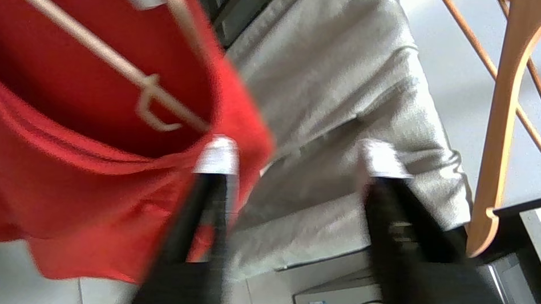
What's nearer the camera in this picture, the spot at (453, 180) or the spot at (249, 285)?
the spot at (453, 180)

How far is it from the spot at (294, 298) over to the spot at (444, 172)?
102.3 cm

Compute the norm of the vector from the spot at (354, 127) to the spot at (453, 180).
12.7 cm

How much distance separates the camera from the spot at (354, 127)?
44.0 cm

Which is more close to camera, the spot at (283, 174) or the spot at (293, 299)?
the spot at (283, 174)

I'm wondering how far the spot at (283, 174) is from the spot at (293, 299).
87.5 cm

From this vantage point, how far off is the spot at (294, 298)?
125.6 cm

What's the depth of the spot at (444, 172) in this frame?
36.1 cm

